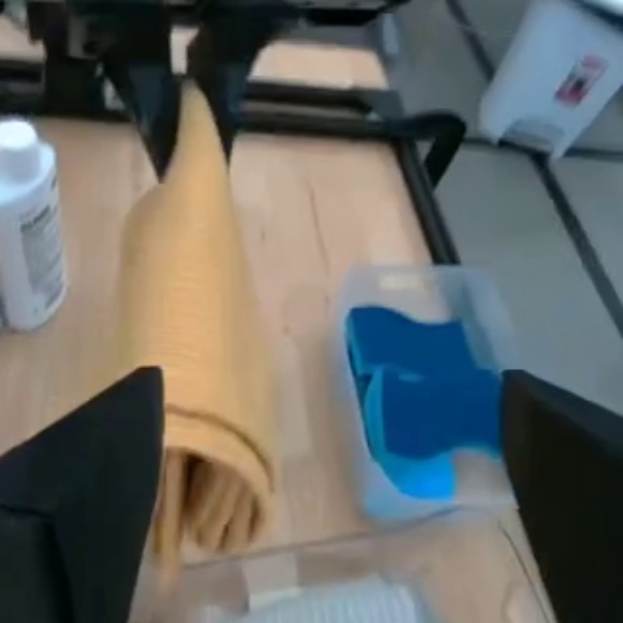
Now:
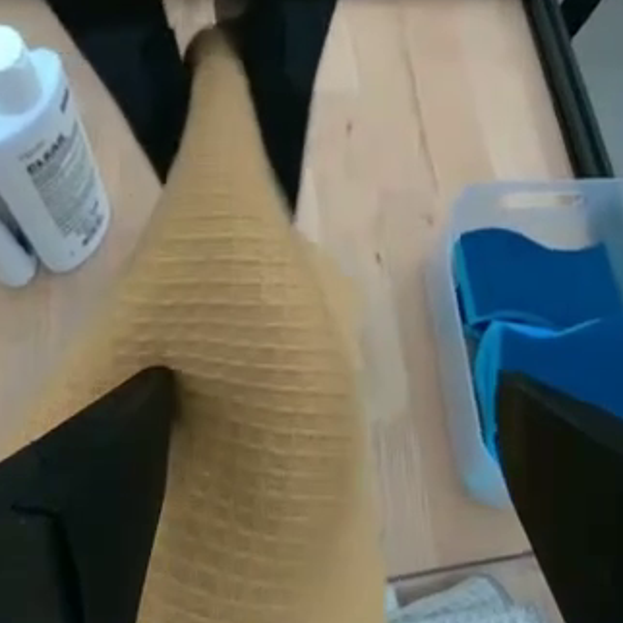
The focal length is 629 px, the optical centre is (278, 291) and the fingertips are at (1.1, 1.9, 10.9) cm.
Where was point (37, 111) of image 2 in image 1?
[35, 184]
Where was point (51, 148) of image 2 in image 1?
[39, 214]
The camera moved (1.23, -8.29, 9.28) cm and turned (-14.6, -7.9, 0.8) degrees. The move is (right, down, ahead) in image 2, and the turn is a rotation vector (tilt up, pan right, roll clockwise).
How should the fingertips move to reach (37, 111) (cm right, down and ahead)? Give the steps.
In image 1: (35, 184)
Lens distortion: small
Corrected for the turn = (35, 184) rotated by (14.6, 7.9, -0.8) degrees = (113, 19)
Disparity in y = 19 − 111 = -92 px
Pixels from centre = 19 − 291 = -272 px
Depth = (focal length × move down − pixels from centre × move ahead) ÷ disparity = (629 × (-8.29) − (-272) × 9.28) ÷ (-92) = (-5214.41 − (-2524.16)) ÷ (-92) = -2690.25 ÷ (-92) = 29.2 cm
Right of the camera = (x − centre x) × depth ÷ focal length = (37 − 278) × 29.2 ÷ 629 = -11.2 cm
Down from the camera = (y − centre y) × depth ÷ focal length = (111 − 291) × 29.2 ÷ 629 = -8.4 cm
From the fingertips = (right, down, depth) − fingertips = (-11.2, -8.4, 29.2) − (1.1, 1.9, 10.9) = (-12.3, -10.3, 18.3) cm
Between the fingers? no
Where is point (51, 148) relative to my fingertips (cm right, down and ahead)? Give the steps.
In image 1: (39, 214)
Lens distortion: small
Corrected for the turn = (39, 214) rotated by (14.6, 7.9, -0.8) degrees = (120, 52)
Disparity in y = 52 − 148 = -96 px
Pixels from centre = 52 − 291 = -239 px
Depth = (focal length × move down − pixels from centre × move ahead) ÷ disparity = (629 × (-8.29) − (-239) × 9.28) ÷ (-96) = (-5214.41 − (-2217.92)) ÷ (-96) = -2996.49 ÷ (-96) = 31.2 cm
Right of the camera = (x − centre x) × depth ÷ focal length = (51 − 278) × 31.2 ÷ 629 = -11.3 cm
Down from the camera = (y − centre y) × depth ÷ focal length = (148 − 291) × 31.2 ÷ 629 = -7.1 cm
From the fingertips = (right, down, depth) − fingertips = (-11.3, -7.1, 31.2) − (1.1, 1.9, 10.9) = (-12.4, -9.0, 20.3) cm
Between the fingers? no
